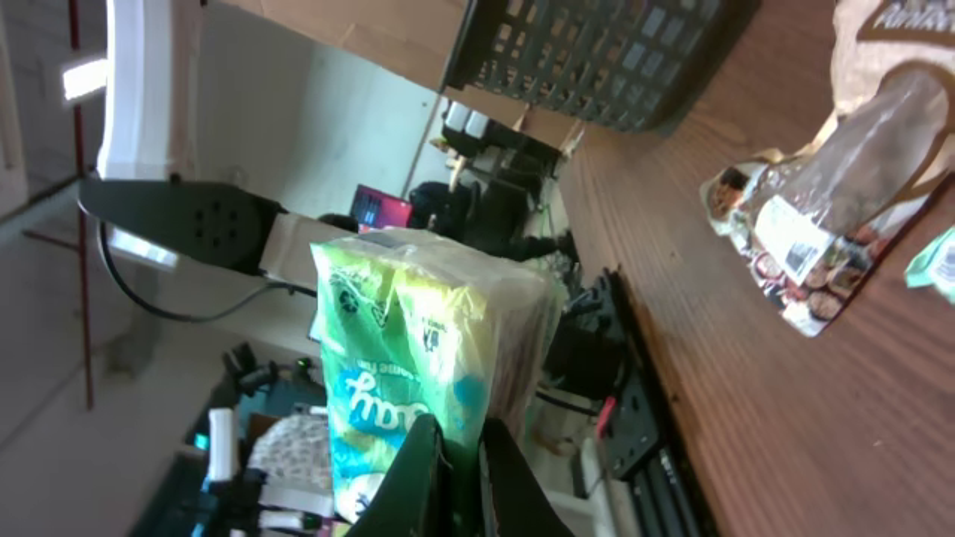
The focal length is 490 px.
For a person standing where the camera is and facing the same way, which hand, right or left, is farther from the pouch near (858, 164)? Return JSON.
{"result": "left"}
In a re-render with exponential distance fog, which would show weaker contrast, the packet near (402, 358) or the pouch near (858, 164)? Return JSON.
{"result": "the pouch"}
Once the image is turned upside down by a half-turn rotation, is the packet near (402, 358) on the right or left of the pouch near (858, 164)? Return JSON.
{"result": "right"}
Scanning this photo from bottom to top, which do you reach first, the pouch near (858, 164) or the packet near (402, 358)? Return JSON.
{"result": "the packet"}
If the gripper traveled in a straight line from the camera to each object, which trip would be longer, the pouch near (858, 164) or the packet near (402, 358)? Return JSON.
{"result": "the pouch"}
